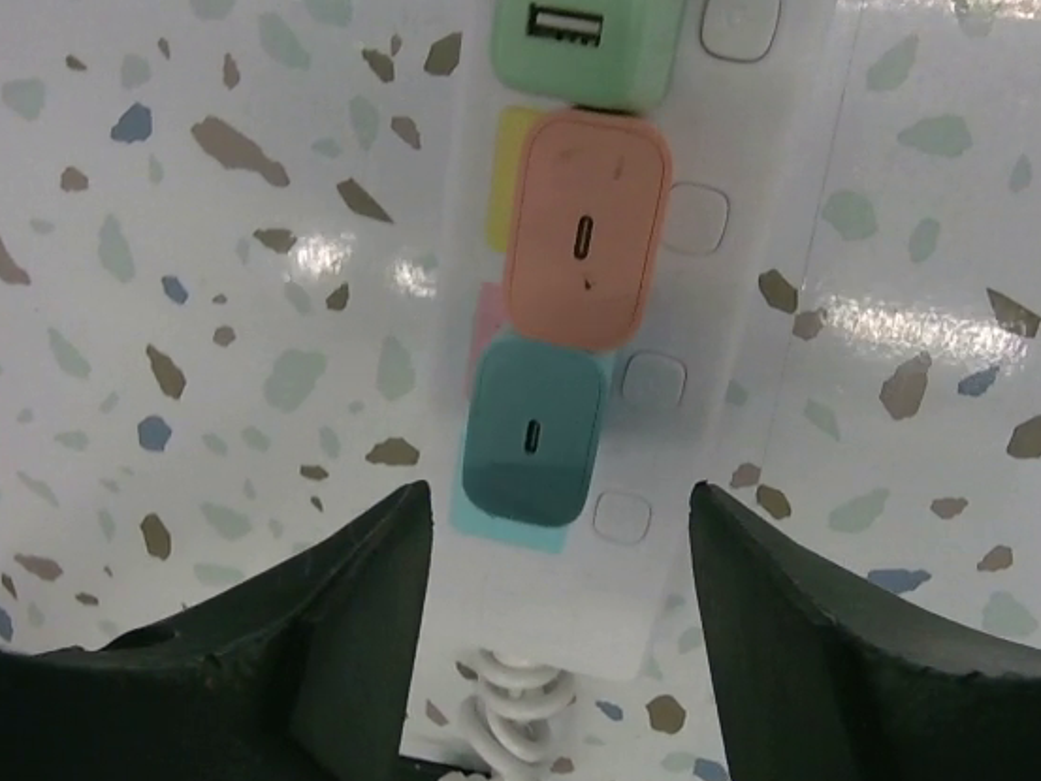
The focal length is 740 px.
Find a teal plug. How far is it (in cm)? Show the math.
Location: (537, 411)
Edges: (469, 419), (597, 443)
Size in the image = √((597 - 469)² + (443 - 419)²) = 130 px
Physical size ≈ 2.6 cm
Depth = focal length × physical size / size in the image = 740 × 2.6 / 130 = 14.8 cm
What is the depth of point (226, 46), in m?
0.201
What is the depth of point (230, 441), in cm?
25.6
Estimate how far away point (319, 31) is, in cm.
19.6
